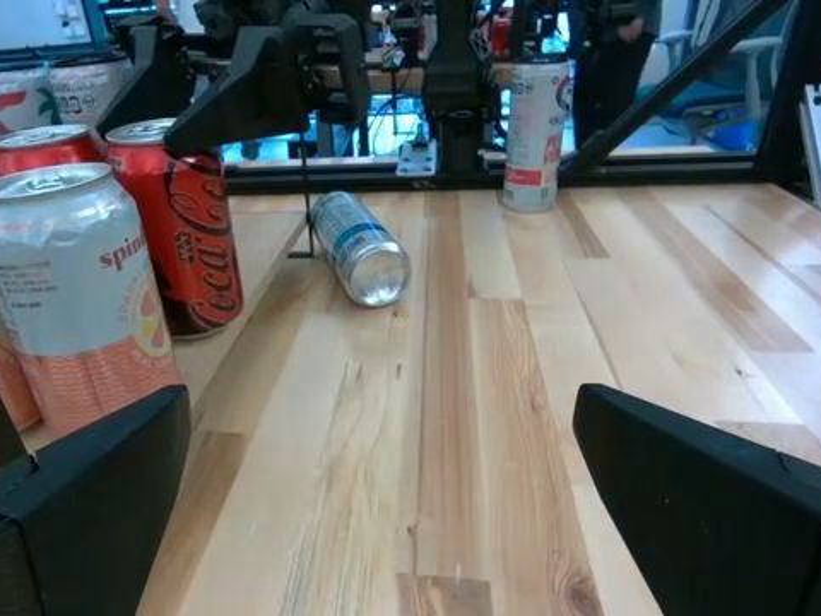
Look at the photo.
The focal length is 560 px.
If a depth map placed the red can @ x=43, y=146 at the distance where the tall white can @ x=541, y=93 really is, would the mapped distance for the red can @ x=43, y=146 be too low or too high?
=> too high
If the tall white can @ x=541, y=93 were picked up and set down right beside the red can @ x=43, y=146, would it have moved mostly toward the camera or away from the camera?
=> toward the camera
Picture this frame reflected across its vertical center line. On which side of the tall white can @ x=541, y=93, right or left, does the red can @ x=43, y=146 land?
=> right
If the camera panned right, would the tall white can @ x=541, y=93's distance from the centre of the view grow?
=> no
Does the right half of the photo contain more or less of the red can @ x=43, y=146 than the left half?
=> less
